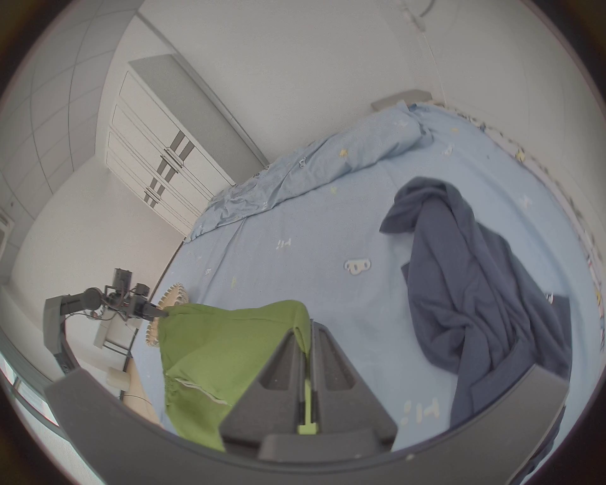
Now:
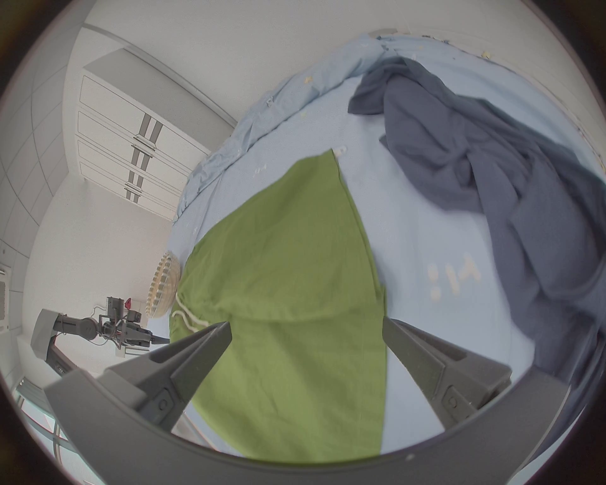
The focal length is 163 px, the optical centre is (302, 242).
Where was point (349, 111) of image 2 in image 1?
[382, 229]
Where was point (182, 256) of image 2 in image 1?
[191, 291]
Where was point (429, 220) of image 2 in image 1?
[419, 367]
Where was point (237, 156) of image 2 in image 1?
[262, 209]
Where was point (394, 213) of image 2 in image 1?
[394, 353]
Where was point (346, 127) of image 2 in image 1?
[374, 235]
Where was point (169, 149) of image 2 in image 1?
[196, 171]
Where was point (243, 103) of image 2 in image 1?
[274, 141]
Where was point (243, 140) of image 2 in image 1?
[270, 196]
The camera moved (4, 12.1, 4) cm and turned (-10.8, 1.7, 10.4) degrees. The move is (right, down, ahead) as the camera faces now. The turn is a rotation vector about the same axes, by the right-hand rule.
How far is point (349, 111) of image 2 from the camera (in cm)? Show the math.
Same point in image 1: (382, 229)
Lens distortion: too large to triangulate
Depth by eye ≈ 22.0 cm
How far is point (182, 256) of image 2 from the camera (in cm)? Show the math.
Same point in image 1: (191, 291)
Lens distortion: too large to triangulate
Depth by eye ≈ 58.5 cm
